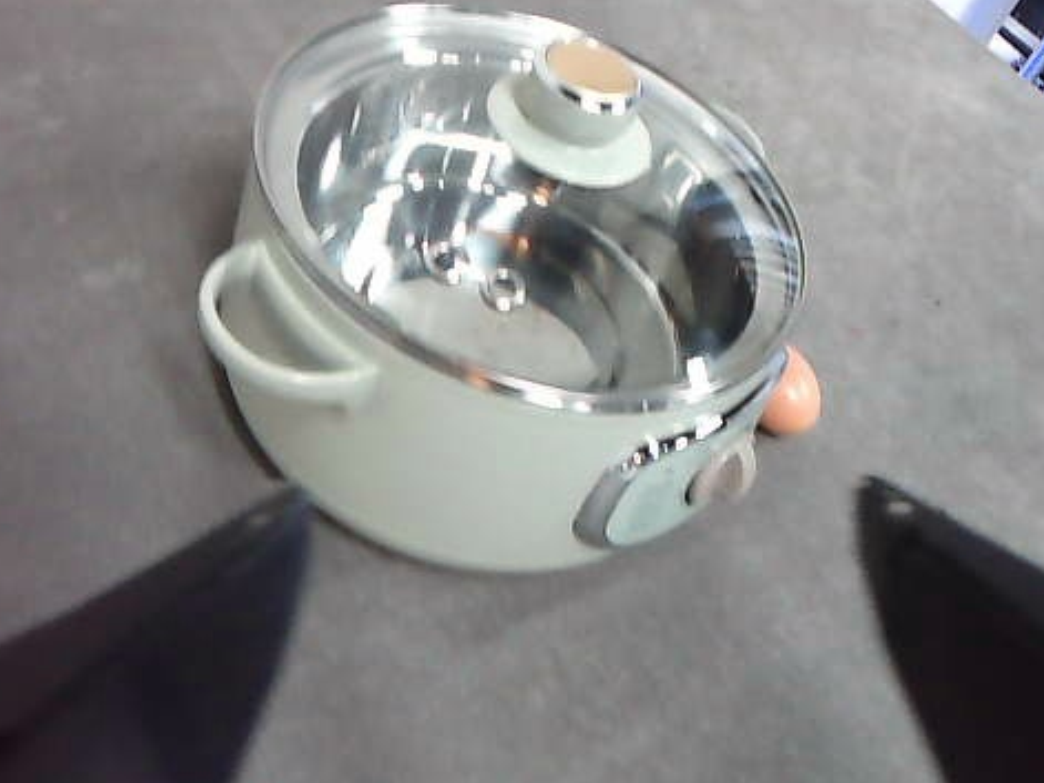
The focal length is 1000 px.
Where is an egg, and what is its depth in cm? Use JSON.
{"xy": [796, 404], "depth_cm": 54.4}
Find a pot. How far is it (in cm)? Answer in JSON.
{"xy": [502, 298], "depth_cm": 53.9}
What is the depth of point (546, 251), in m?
0.543
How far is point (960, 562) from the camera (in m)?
0.104
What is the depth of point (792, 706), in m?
0.451
